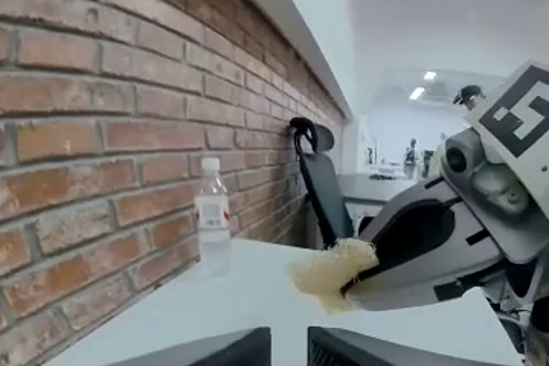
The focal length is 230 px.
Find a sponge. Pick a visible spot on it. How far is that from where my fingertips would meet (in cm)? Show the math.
Where the fingertips would meet: at (302, 323), depth: about 11.0 cm
Sponge: at (319, 276), depth: about 15.1 cm
Ahead = object depth - fingertip depth = 15.1 - 11.0 = 4.1 cm
Right of the fingertips: about 1.4 cm
Down from the fingertips: about -1.3 cm
Distance = sqrt(ahead^2 + right^2 + down^2) = sqrt(4.1^2 + 1.4^2 + (-1.3)^2) = 4.5 cm
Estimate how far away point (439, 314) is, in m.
0.32
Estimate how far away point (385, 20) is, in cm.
216.5
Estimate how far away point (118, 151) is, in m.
0.30
